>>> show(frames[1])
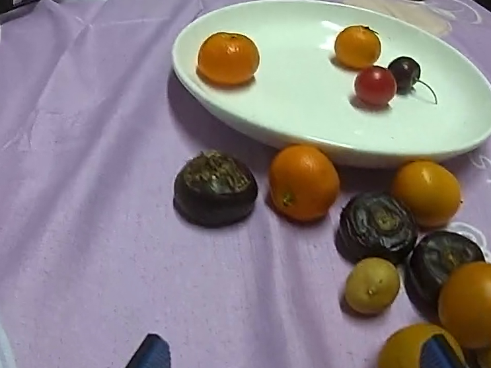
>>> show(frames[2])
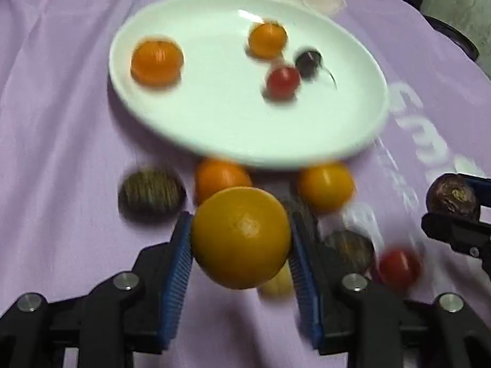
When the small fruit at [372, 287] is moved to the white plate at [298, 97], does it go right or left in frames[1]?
left
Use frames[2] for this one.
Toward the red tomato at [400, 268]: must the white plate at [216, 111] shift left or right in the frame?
right
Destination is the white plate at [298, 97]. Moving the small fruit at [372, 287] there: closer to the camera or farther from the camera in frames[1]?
farther
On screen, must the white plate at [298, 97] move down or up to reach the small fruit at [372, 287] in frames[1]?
down
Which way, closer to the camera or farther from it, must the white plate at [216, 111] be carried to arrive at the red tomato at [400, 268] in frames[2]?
closer
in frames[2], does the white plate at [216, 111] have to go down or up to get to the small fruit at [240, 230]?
down
